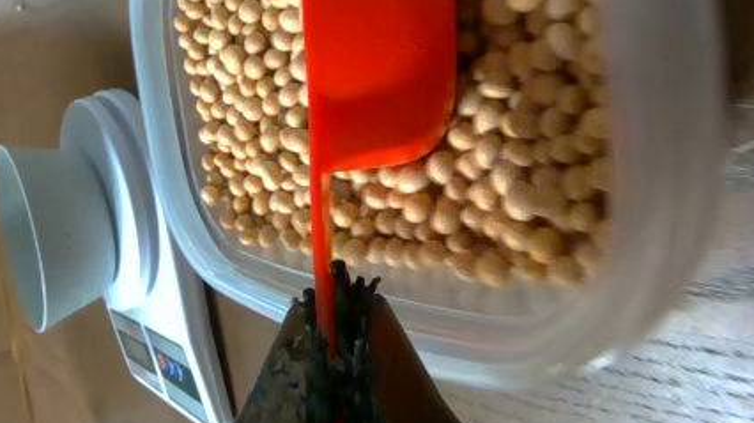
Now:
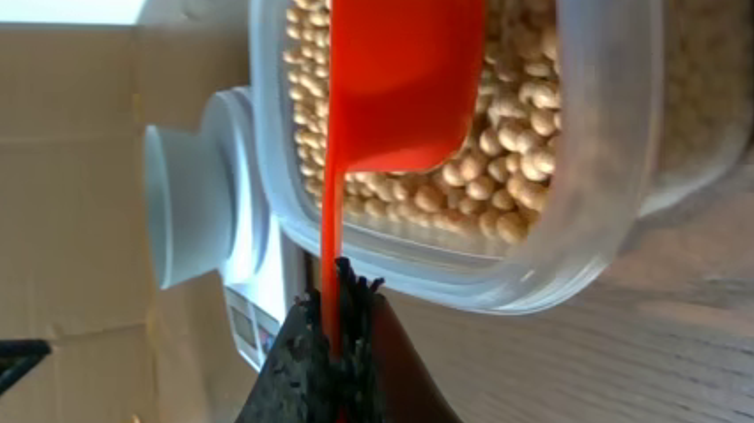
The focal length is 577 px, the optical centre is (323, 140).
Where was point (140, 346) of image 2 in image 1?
[7, 374]
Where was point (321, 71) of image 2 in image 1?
[225, 87]
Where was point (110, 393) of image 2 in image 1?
out of view
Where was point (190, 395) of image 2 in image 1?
[76, 422]
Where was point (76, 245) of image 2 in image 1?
out of view
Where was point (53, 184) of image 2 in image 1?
out of view
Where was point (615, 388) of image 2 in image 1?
[572, 392]
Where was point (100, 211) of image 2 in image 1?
out of view
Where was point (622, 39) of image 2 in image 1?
[677, 82]
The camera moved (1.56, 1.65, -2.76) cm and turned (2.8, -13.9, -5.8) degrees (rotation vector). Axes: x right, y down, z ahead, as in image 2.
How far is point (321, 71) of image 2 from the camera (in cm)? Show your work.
Match in image 1: (225, 87)
Lens distortion: small
Corrected for the turn = (225, 87) rotated by (-2.8, 13.9, 5.8) degrees = (370, 113)
Parallax in x = 370 - 321 = 49 px
Pixels from centre = 370 - 323 = 47 px
Depth = (focal length · move right - pixels from centre · move ahead) / parallax = (577 · 1.56 - 47 · (-2.76)) / 49 = (900.12 - (-129.72)) / 49 = 1029.84 / 49 = 21.0 cm
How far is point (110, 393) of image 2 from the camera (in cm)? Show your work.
Match in image 1: out of view, so can't triangulate
Depth by eye ≈ 112.9 cm
